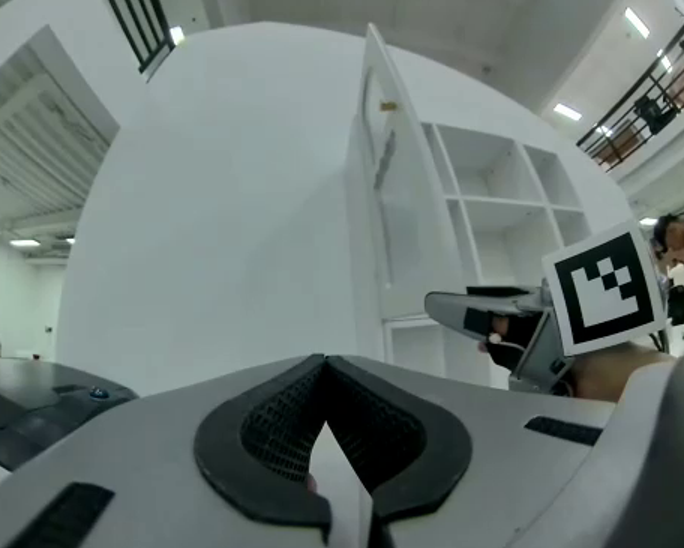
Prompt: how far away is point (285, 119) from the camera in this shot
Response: Somewhere near 88.2 cm.

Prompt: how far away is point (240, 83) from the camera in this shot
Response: Somewhere near 92.6 cm.

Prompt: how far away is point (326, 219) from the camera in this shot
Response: Somewhere near 78.4 cm.

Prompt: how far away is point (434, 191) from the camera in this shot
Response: Somewhere near 24.7 cm.

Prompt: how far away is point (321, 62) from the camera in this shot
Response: Somewhere near 104.0 cm.

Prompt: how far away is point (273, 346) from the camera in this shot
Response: Somewhere near 66.3 cm.

